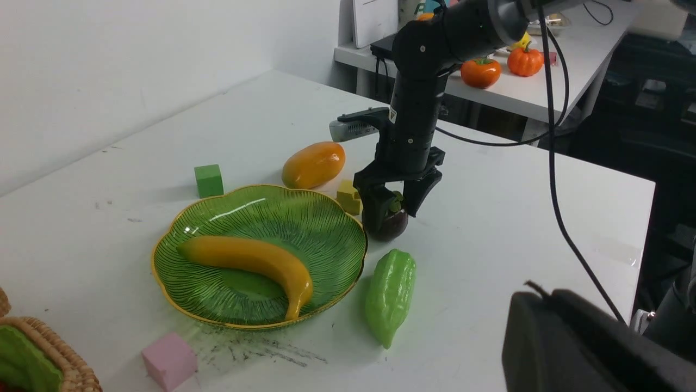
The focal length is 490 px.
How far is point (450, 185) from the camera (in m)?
0.71
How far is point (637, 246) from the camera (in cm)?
60.9
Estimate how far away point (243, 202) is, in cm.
60.8
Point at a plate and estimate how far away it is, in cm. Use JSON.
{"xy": [293, 218], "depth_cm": 61.0}
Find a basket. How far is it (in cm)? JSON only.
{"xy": [58, 349], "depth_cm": 34.7}
